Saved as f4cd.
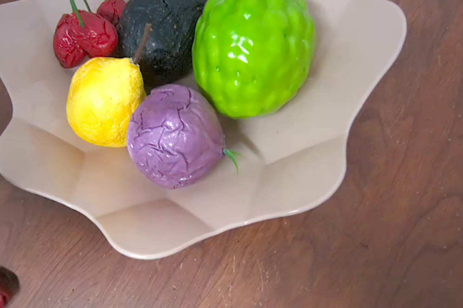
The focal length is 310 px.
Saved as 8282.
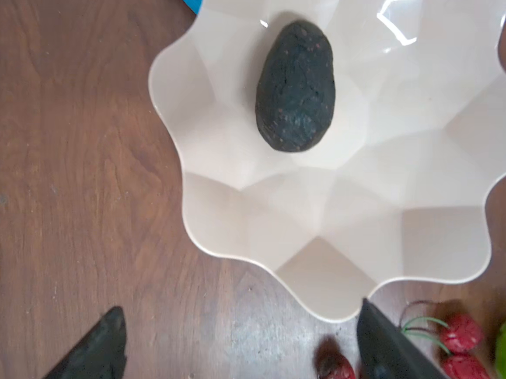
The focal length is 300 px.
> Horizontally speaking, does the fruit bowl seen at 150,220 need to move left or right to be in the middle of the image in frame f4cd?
right
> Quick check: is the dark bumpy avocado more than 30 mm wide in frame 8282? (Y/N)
Y.
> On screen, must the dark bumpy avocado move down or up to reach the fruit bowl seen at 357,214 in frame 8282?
down
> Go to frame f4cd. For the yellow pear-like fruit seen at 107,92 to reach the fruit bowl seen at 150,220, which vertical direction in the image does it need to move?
down
